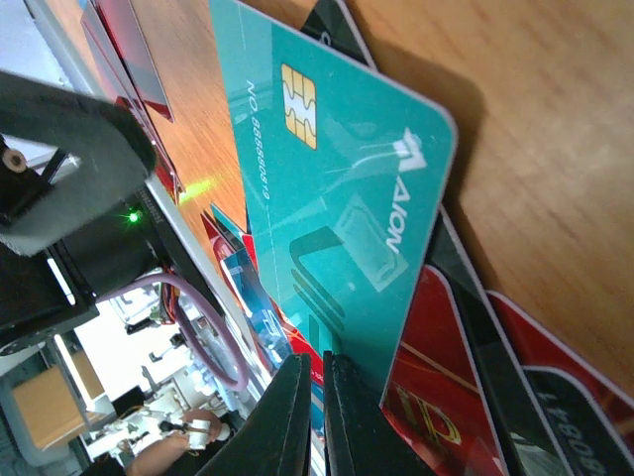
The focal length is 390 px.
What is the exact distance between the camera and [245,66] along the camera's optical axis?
0.067 meters

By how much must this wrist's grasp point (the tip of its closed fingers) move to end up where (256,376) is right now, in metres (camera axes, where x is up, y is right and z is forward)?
(-0.066, -0.042, 0.181)

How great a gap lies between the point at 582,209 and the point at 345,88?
2.8 centimetres

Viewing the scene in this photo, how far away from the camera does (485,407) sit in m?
0.056

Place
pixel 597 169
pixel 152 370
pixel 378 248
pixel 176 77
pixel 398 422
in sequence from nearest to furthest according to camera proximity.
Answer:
pixel 597 169
pixel 378 248
pixel 398 422
pixel 176 77
pixel 152 370

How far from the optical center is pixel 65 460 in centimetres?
249.0

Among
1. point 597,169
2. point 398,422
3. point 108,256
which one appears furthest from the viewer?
point 108,256

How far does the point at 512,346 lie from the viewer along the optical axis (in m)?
0.047

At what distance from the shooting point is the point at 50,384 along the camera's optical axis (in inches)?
102.34

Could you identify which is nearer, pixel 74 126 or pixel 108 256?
pixel 74 126

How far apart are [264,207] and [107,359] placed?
2.930m

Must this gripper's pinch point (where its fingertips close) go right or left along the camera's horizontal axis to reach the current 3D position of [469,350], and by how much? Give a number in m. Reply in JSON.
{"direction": "right", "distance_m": 0.021}

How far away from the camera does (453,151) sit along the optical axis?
39mm

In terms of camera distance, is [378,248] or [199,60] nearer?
[378,248]

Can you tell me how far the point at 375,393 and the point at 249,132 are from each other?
0.207ft

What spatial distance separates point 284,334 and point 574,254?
4.43 inches

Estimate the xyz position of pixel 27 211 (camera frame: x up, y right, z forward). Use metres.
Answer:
(0.006, -0.077, 0.104)

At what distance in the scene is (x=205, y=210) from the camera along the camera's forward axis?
0.536ft

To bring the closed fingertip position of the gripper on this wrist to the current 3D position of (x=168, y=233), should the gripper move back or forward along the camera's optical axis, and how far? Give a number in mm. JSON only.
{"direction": "forward", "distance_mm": 189}

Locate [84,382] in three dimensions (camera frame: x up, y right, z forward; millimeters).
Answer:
(-1002, -1564, 2628)

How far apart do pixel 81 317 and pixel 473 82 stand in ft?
1.020

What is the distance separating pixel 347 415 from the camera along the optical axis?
0.064 m

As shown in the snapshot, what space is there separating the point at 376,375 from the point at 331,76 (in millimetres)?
61

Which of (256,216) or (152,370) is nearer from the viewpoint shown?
(256,216)

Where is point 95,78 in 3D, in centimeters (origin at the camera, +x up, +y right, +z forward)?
(10.1, -14.1, 24.9)

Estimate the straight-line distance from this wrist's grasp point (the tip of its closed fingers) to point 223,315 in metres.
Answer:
0.196

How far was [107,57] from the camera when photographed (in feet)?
0.588
